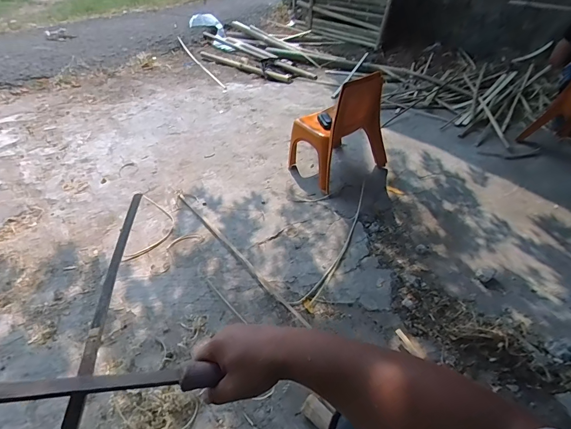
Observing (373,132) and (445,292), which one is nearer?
(445,292)

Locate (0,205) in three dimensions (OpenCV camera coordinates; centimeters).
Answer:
(-118.9, -3.9, 143.1)

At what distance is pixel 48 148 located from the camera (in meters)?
1.856

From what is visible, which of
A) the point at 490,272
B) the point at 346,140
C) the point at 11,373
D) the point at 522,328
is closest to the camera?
the point at 11,373

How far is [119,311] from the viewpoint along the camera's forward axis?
1.019 metres

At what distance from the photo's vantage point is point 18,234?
1.288 m

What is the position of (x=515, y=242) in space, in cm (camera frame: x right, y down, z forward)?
(96.5, 11.7, 146.3)

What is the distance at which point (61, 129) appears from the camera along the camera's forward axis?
6.847 feet

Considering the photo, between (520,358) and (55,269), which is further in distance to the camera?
(55,269)

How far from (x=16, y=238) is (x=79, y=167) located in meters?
0.518

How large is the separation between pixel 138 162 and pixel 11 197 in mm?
541

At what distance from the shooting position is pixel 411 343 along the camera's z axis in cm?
96.8

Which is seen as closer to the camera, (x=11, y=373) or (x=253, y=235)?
(x=11, y=373)

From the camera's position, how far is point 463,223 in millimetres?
1472

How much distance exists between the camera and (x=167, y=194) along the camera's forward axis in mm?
1488

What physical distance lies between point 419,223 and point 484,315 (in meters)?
0.451

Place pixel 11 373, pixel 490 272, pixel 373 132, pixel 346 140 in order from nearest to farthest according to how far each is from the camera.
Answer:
1. pixel 11 373
2. pixel 490 272
3. pixel 373 132
4. pixel 346 140

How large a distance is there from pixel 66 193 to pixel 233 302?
0.978m

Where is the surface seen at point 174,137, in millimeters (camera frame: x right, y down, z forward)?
(-629, -436, 1953)

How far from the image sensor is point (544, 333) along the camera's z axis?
107.6 centimetres

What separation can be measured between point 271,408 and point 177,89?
7.983 feet

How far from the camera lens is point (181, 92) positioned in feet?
8.536

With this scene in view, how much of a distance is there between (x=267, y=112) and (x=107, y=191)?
44.82 inches
